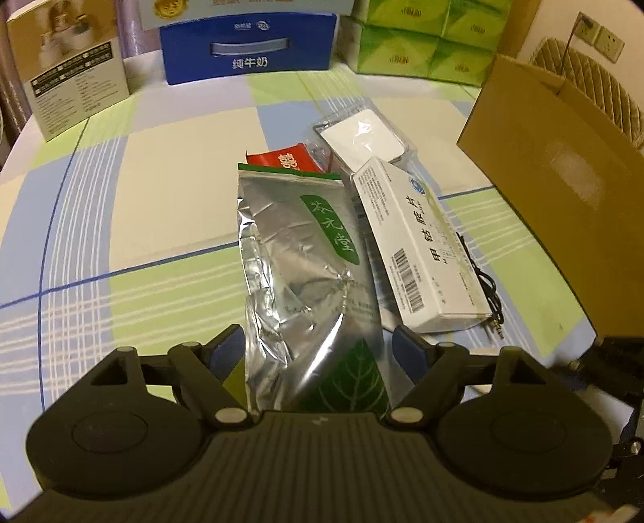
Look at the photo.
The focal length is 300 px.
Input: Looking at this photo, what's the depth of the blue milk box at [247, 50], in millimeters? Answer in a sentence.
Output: From the lens, the blue milk box at [247, 50] is about 308 millimeters away.
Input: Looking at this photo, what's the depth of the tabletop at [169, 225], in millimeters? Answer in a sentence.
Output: From the lens, the tabletop at [169, 225] is about 204 millimeters away.
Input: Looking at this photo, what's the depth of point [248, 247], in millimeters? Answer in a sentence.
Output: From the lens, point [248, 247] is about 132 millimeters away.
